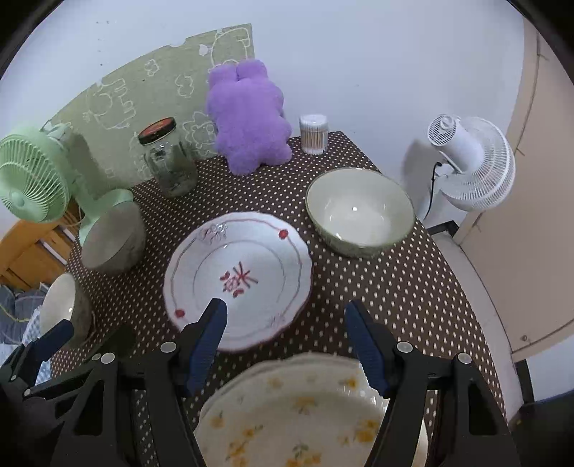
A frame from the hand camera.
### Next: depth of the spot at (373, 119) minus depth of the spot at (280, 302). (Unit: inches) Format: JSON
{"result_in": 9.7}

### Can you see whether the spot at (154, 342) or the spot at (130, 299) is farther from the camera? Format: JSON
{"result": "spot at (130, 299)"}

### For my depth test, please say which of the spot at (163, 248) and the spot at (390, 274) is the farther object. Format: JSON
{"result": "spot at (163, 248)"}

### So how far away from us is the spot at (299, 84) in this picture in inches? Format: JSON
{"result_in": 14.8}

### How far apart, point to point, are the spot at (163, 248) and the spot at (280, 302) in inches? Format: JSON
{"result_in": 8.2}

### Let me check the distance from the spot at (373, 119) to the spot at (130, 299). (Unit: inches) Format: JSON
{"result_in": 25.4}

